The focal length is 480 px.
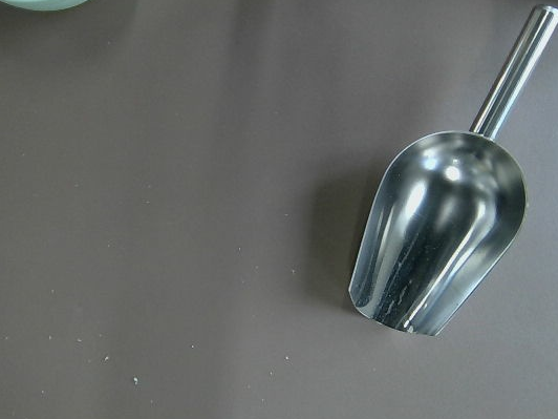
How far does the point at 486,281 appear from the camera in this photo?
1.191 ft

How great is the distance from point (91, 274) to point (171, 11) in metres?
0.210

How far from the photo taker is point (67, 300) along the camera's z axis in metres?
0.361

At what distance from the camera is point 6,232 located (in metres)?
0.363

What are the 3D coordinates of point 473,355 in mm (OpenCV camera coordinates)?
(143, 107, 361)

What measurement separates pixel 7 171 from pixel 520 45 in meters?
0.375

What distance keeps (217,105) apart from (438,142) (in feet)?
0.534

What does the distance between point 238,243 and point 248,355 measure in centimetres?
8.3

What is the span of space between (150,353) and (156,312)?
0.030 metres

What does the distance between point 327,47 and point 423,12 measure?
3.07 inches

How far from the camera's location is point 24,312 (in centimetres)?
36.1

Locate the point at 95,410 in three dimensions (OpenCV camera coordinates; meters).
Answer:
(-0.136, 0.149, 0.358)

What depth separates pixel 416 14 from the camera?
371mm

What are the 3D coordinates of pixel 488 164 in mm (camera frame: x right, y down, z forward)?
(139, -30, 326)

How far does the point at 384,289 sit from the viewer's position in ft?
1.149

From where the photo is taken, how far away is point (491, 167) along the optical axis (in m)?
0.325

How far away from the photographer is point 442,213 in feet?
1.136

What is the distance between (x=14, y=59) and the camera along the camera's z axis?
1.209ft
